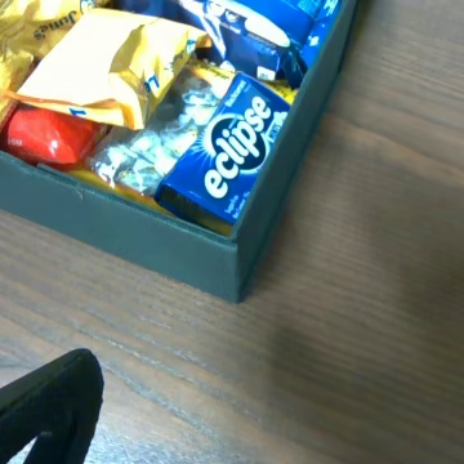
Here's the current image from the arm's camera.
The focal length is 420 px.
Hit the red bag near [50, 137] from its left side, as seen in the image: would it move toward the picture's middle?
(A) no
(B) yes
B
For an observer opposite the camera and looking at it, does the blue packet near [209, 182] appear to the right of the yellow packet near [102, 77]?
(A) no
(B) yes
A
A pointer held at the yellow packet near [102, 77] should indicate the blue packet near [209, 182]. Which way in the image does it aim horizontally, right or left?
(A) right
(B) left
A
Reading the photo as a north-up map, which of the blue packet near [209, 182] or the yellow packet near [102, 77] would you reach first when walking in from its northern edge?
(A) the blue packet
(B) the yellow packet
B
